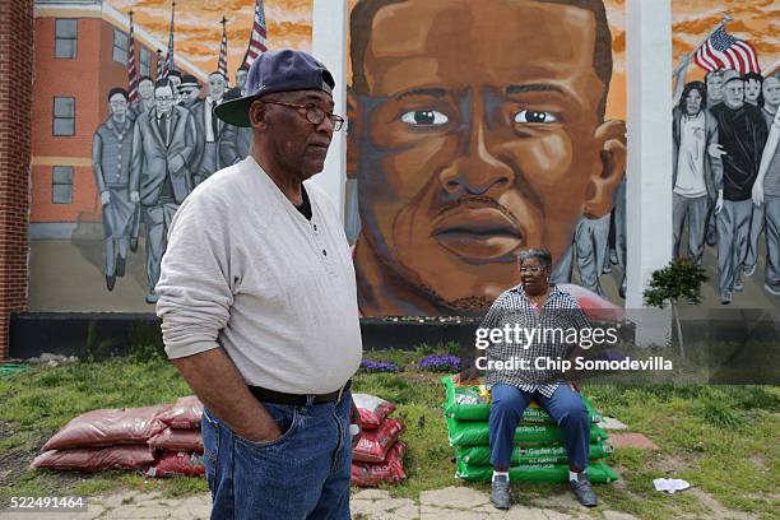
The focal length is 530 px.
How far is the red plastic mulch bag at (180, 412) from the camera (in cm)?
388.9
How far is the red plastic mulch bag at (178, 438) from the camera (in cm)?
387.5
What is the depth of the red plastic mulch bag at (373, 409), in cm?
409.6
